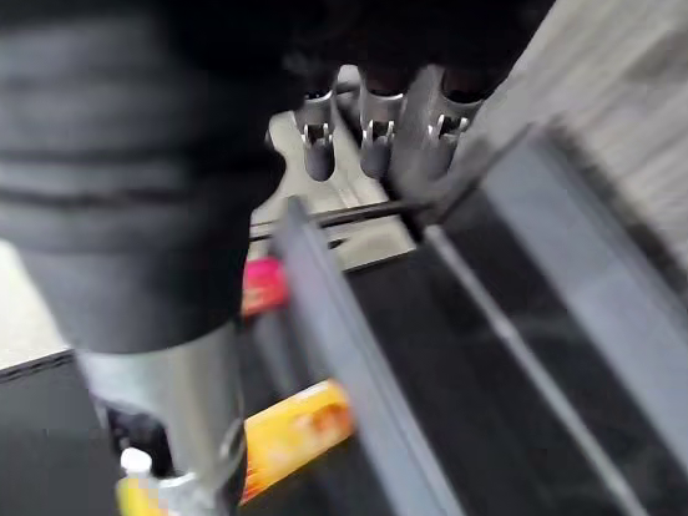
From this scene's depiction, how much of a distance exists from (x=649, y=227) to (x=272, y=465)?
2.195 ft

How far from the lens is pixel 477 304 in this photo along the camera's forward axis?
73.9 centimetres

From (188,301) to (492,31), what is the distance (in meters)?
0.075

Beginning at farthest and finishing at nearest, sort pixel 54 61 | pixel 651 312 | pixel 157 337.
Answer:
pixel 651 312 > pixel 157 337 > pixel 54 61

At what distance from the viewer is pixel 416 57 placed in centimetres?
7.7

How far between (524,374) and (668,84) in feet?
1.615

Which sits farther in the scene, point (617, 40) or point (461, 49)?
point (617, 40)

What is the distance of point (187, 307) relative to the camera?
0.062 metres

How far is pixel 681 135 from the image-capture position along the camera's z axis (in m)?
0.576

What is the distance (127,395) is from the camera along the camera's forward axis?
0.067m

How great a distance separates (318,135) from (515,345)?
2.172ft

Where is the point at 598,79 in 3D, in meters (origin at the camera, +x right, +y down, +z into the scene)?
(0.412, -0.290, 0.645)

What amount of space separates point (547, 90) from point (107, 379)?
0.834 m

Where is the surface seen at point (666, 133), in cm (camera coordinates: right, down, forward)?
(47.5, -18.3, 59.0)

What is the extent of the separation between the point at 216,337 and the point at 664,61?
2.484 feet

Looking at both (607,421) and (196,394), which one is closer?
(196,394)

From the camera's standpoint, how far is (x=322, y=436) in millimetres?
310

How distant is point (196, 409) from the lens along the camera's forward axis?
71 mm

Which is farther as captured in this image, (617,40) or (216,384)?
(617,40)

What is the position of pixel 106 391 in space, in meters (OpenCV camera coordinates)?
(-0.044, 0.025, 0.067)

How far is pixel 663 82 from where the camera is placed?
1.899 ft

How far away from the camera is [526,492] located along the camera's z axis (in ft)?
2.100

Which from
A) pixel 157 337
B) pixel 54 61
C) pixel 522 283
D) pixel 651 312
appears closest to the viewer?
pixel 54 61
